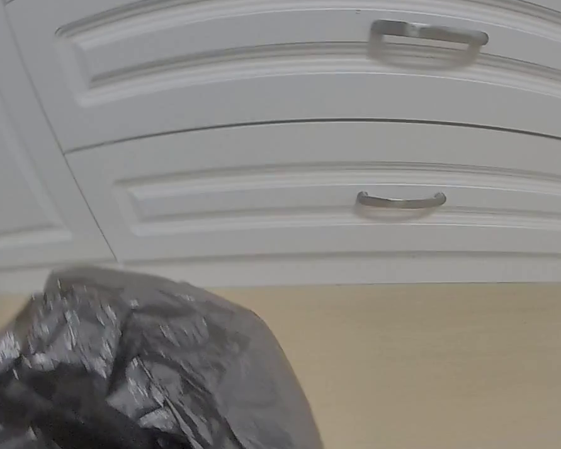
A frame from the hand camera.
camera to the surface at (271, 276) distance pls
491 millimetres
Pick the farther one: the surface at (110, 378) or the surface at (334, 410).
the surface at (334, 410)
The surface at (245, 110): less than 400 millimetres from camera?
yep
